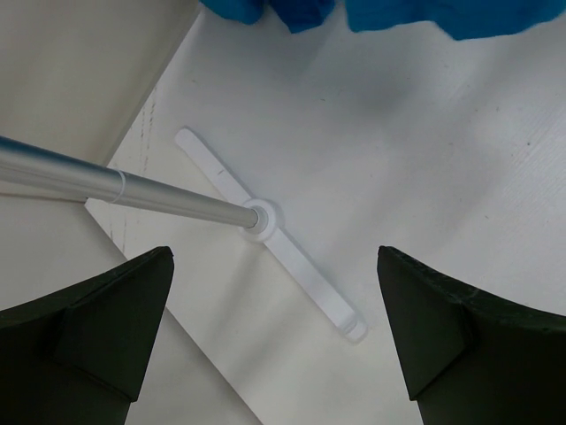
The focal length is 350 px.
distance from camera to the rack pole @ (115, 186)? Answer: around 220 millimeters
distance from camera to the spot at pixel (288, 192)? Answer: around 458 millimeters
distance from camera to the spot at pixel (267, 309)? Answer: around 459 millimeters
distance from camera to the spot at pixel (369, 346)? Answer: around 406 millimeters
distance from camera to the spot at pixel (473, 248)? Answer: around 370 millimeters
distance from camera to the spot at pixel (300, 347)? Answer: around 438 millimeters
